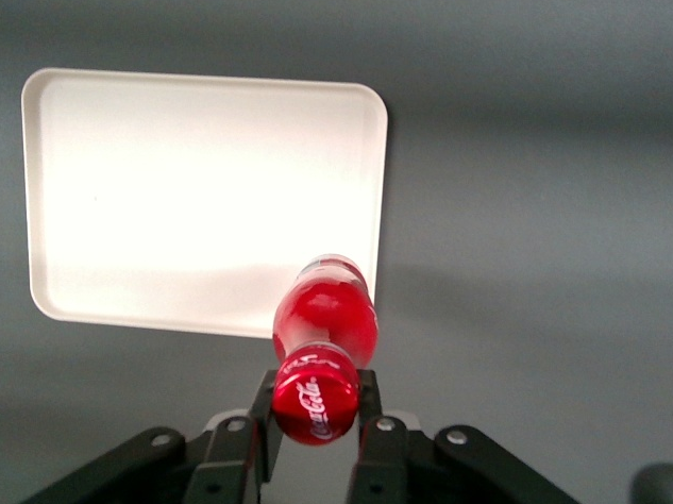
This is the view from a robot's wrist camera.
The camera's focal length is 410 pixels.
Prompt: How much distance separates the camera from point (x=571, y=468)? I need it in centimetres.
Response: 45.2cm

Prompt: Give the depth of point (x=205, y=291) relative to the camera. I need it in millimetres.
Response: 450mm

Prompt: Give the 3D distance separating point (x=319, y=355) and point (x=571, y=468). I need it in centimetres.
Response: 47.1cm

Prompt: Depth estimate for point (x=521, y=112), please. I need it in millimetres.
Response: 404mm

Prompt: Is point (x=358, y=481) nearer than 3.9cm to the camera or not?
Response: no

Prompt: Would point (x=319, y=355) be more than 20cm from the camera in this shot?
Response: no

